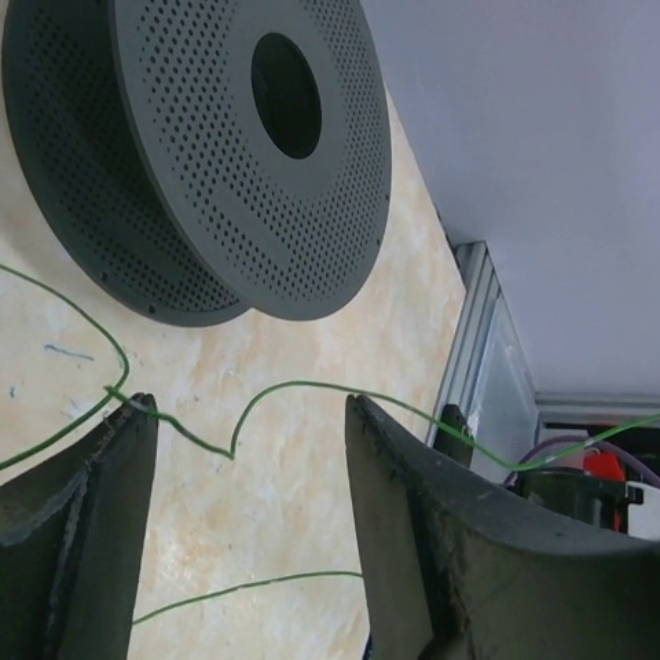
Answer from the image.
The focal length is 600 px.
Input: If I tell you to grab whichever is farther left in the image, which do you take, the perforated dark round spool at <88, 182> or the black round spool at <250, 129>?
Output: the perforated dark round spool
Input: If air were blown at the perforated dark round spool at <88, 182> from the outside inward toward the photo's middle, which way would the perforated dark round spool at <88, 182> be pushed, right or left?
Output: right
